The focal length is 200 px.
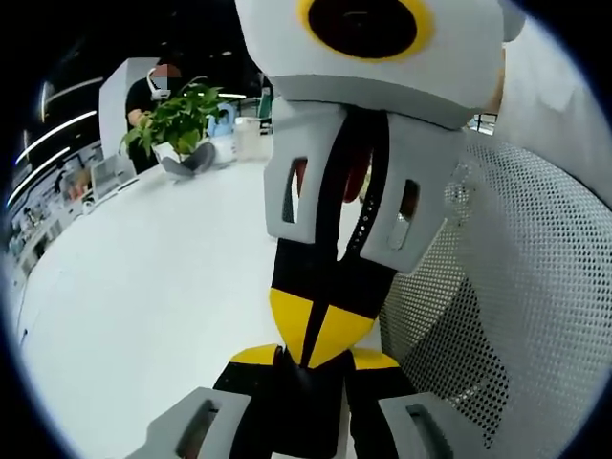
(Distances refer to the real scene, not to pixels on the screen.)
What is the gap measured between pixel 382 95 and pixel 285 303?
86 millimetres

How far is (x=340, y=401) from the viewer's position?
3.09 inches

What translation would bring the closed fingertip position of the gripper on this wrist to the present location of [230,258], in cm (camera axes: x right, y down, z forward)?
(-9.0, -3.9, 7.8)

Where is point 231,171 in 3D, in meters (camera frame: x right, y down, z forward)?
(-0.232, -0.207, 0.486)

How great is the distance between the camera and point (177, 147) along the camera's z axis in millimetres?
456

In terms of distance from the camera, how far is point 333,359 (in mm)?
87

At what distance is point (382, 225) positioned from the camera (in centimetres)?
6.8

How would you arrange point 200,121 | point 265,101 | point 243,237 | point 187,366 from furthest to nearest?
1. point 265,101
2. point 200,121
3. point 243,237
4. point 187,366

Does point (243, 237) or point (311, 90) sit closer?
point (311, 90)

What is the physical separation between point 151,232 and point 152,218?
0.227 ft

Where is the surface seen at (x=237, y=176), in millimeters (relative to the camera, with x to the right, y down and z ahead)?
(-194, -174, 443)

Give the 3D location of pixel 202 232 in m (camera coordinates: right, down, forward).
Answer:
(-0.157, -0.021, 0.244)

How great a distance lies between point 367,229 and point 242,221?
0.231 meters

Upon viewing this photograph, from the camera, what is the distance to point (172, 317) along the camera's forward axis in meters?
0.136

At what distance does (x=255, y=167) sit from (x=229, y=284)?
42.1cm

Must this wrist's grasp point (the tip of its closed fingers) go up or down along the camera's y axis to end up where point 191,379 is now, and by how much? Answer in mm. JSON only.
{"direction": "down", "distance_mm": 40}

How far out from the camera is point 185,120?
41.2cm

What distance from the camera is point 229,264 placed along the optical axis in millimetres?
195

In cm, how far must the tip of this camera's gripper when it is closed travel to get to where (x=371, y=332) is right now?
4.5

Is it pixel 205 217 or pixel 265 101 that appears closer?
pixel 205 217

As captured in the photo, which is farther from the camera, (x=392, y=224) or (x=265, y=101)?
(x=265, y=101)

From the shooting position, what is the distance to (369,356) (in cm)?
8.6

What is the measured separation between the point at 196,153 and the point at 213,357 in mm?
604

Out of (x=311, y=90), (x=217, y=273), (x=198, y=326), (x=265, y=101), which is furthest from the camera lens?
(x=265, y=101)

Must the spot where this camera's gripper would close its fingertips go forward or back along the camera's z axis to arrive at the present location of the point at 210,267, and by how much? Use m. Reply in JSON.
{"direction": "forward", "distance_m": 0.067}

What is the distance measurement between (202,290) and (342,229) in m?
0.176

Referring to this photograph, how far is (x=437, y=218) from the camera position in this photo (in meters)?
0.064
